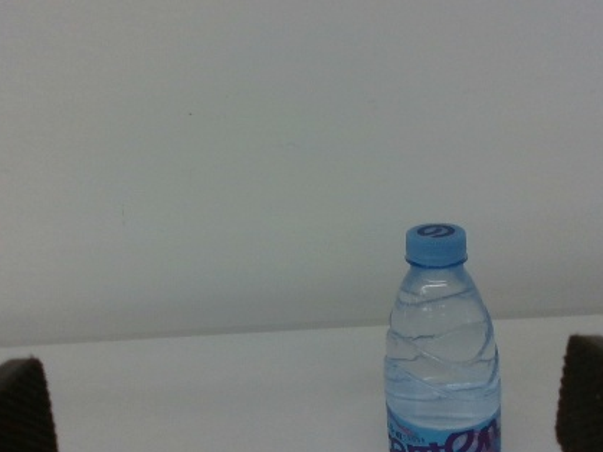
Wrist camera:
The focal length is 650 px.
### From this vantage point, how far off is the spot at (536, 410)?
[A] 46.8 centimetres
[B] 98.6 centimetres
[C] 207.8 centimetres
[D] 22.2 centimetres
A

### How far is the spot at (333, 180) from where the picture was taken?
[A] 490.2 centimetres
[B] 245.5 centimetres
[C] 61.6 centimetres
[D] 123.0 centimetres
C

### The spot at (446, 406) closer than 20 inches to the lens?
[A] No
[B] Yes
B

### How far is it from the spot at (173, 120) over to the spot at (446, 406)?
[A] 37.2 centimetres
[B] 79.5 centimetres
A

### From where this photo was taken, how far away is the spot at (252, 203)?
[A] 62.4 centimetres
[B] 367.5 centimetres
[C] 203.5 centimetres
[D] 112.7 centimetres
A

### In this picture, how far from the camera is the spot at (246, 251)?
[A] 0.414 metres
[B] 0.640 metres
B

